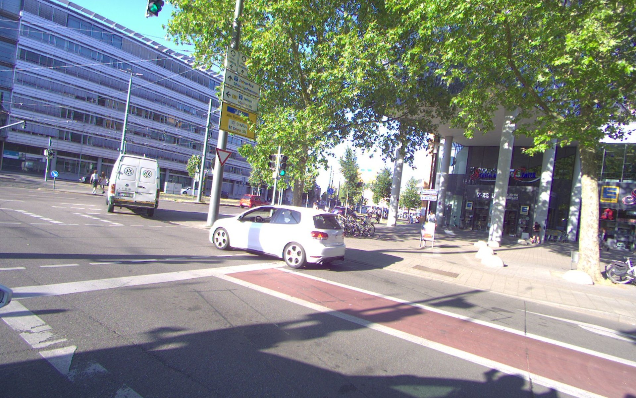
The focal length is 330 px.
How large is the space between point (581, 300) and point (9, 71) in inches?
2680

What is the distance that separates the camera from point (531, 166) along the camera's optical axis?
4321 cm

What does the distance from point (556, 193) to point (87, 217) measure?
1542 inches

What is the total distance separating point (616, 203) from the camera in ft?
101

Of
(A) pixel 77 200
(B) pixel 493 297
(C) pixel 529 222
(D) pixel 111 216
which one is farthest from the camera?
(C) pixel 529 222

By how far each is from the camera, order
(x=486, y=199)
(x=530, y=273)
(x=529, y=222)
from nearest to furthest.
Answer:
(x=530, y=273), (x=529, y=222), (x=486, y=199)

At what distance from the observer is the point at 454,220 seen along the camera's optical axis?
3992 centimetres

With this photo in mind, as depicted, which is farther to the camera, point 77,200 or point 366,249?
point 77,200

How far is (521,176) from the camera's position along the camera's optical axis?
35.4 m

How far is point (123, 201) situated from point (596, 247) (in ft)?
59.1

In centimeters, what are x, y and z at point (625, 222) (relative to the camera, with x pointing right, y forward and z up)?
(2843, 3040, -127)

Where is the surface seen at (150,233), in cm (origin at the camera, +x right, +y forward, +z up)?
(-550, 1064, -79)

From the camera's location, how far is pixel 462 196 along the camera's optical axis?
38476 mm

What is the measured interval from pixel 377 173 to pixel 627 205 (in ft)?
90.0

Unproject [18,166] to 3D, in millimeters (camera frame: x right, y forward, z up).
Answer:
(-44510, 48310, 5811)

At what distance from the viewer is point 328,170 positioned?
16.7m

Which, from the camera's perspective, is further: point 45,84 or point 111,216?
point 45,84

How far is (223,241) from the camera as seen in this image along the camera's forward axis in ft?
30.3

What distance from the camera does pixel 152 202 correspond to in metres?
14.5

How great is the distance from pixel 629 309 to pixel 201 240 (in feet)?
37.6

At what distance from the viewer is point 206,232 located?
12.8 meters

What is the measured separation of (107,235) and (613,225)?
45.9 m

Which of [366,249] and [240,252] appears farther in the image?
[366,249]
